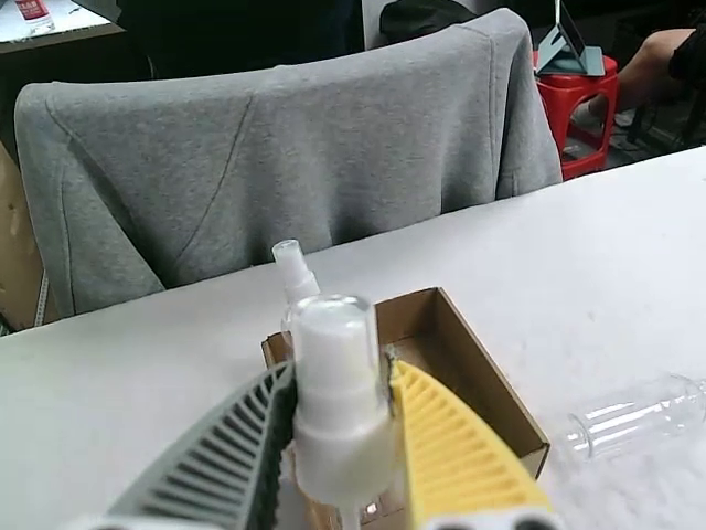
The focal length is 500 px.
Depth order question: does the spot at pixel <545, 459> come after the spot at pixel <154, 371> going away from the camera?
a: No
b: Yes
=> a
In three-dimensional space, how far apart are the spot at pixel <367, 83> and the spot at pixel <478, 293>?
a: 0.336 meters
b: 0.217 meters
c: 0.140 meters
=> b
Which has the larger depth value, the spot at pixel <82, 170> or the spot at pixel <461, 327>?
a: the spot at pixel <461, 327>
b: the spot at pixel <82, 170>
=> b
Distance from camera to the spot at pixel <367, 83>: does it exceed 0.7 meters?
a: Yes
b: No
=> b
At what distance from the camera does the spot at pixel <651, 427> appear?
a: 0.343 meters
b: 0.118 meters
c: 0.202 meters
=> a
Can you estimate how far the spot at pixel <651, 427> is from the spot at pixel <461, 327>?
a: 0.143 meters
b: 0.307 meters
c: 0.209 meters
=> a
